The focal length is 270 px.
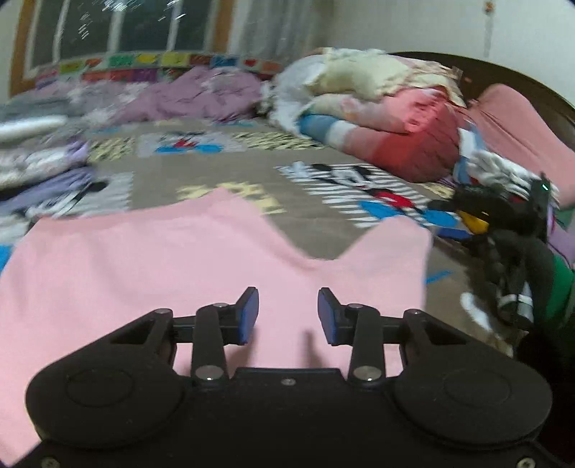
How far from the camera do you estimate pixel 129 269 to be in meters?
0.220

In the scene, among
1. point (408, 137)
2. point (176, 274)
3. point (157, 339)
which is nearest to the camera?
point (157, 339)

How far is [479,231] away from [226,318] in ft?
1.664

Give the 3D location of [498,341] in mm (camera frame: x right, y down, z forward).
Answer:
(220, 115, 199)

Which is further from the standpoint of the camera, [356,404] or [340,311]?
[340,311]

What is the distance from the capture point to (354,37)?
143.9cm

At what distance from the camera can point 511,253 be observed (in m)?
0.215

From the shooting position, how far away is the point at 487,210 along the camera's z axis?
26.0 centimetres

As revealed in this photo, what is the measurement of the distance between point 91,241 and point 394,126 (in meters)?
0.735

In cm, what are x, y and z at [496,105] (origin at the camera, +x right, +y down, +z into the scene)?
(78.4, -47.8, 70.2)

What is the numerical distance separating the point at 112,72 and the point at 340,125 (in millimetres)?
1411

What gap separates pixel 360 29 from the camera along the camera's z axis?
4.497 ft

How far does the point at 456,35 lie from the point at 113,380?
1.579 metres

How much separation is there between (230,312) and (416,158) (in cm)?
69.9

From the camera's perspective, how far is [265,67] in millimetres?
1611

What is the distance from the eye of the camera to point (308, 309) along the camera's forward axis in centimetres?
22.2

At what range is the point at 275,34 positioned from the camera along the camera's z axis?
1487 mm

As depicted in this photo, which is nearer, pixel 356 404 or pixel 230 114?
pixel 356 404

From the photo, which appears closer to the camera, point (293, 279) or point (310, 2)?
point (293, 279)

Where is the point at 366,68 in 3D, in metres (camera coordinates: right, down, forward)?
(0.244, -0.513, 0.708)

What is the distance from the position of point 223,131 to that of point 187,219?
0.730m

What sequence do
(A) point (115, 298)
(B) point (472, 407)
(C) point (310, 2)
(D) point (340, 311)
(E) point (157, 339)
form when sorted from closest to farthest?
(B) point (472, 407) < (E) point (157, 339) < (D) point (340, 311) < (A) point (115, 298) < (C) point (310, 2)

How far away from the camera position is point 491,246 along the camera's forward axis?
247 millimetres
